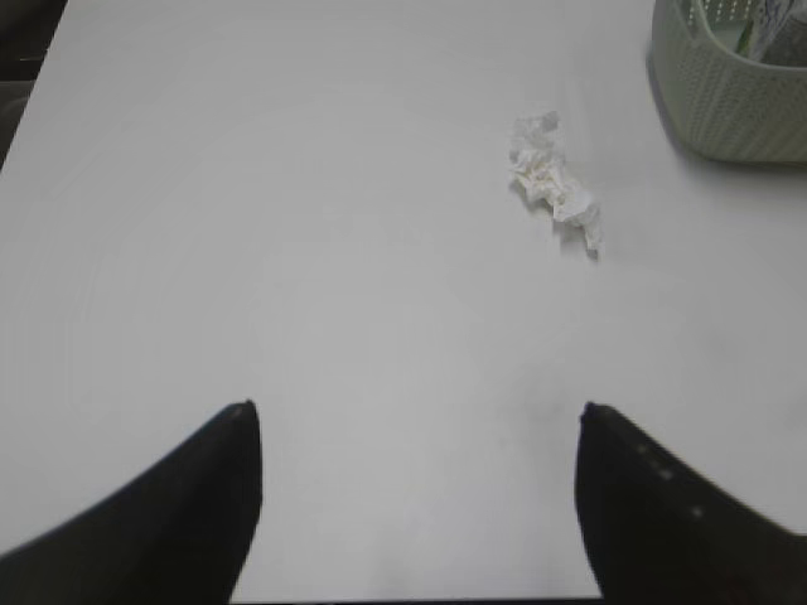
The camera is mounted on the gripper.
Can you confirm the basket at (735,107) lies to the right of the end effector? yep
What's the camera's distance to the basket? 355 mm
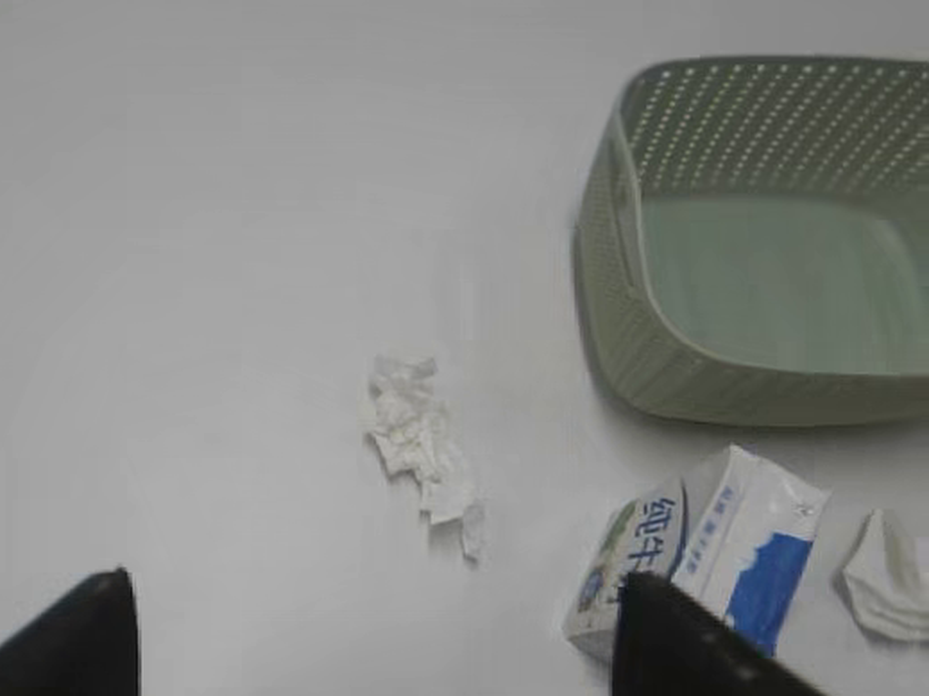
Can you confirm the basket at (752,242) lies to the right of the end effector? yep
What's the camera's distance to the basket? 459 mm
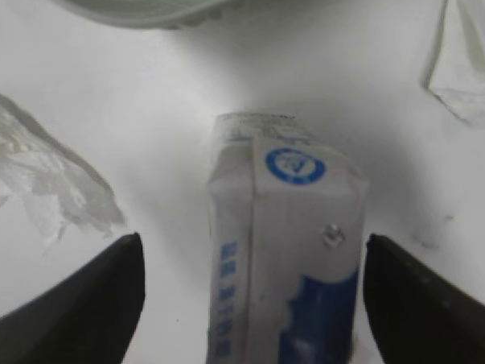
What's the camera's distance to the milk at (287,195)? 89 mm
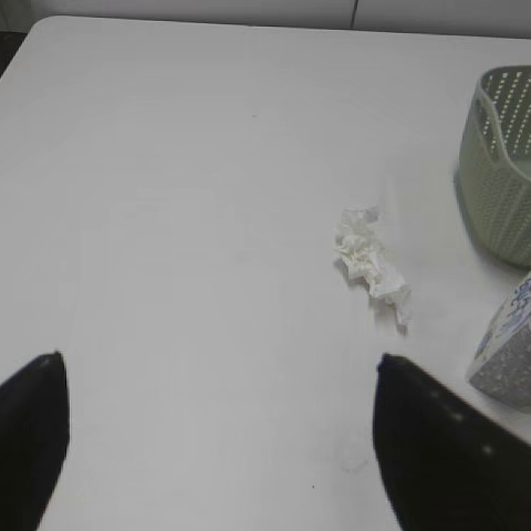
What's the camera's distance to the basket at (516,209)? 375 mm
